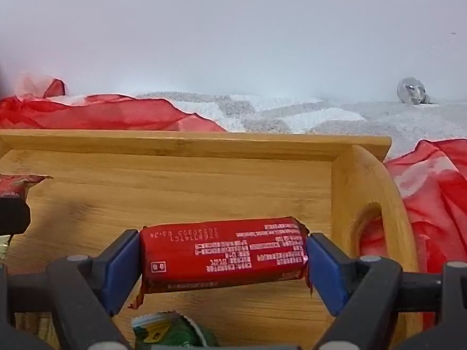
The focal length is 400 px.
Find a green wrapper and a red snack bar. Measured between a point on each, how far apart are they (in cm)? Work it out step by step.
Green wrapper: at (173, 333), depth ≈ 13.5 cm
Red snack bar: at (224, 255), depth ≈ 13.4 cm
Offset in the image plane ≈ 3.7 cm
Depth offset = 13.5 - 13.4 = 0.1 cm
Straight-line distance = √(offset in the image plane² + depth offset²) = √(3.7² + 0.1²) = 3.7 cm
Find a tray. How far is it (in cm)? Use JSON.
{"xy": [176, 141], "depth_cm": 29.7}
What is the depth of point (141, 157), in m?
0.30
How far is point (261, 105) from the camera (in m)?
0.43
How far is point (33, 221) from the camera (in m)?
0.24
